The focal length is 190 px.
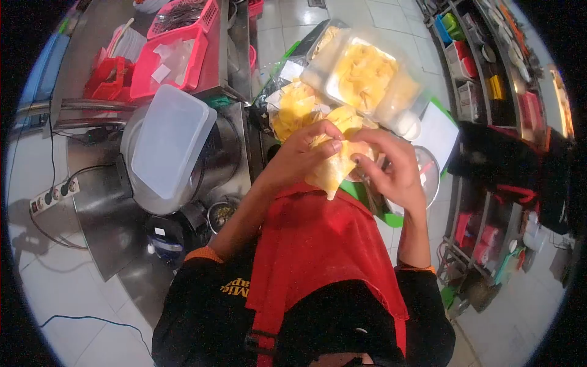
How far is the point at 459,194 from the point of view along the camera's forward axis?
4.112 ft

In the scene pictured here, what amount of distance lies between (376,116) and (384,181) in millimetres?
306

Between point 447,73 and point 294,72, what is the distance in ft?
5.705

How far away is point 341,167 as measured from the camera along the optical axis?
272mm

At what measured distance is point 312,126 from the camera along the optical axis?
25.9 centimetres

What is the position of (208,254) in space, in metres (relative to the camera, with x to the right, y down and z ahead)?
(-0.165, 0.122, 0.320)

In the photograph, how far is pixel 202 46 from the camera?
1.364 ft

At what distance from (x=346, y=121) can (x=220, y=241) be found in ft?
1.010

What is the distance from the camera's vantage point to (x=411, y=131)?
491 mm

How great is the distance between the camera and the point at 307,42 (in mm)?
461

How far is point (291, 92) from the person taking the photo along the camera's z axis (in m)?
0.499

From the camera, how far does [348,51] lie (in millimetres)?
408

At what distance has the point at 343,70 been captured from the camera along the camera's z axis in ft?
1.397

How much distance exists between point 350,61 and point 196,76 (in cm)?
47.0

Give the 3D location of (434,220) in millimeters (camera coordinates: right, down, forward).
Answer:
(1521, 320, 1603)

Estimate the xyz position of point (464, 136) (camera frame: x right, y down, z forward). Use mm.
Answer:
(1480, -473, 1077)
